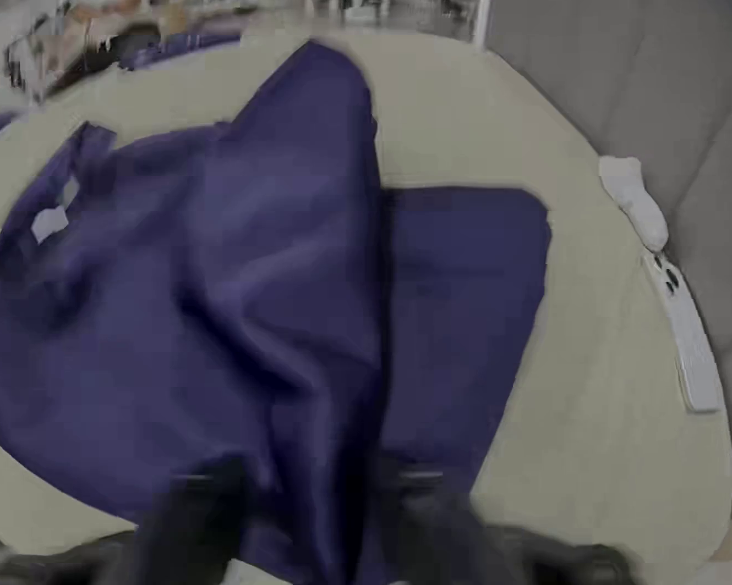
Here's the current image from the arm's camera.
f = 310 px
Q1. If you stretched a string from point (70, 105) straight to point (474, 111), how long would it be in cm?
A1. roughly 102.5 centimeters

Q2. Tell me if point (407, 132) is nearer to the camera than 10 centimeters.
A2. nope

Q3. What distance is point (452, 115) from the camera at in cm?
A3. roughly 34.6 centimeters

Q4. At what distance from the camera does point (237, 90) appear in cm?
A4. roughly 37.9 centimeters

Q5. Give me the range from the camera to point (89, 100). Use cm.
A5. roughly 48.6 centimeters

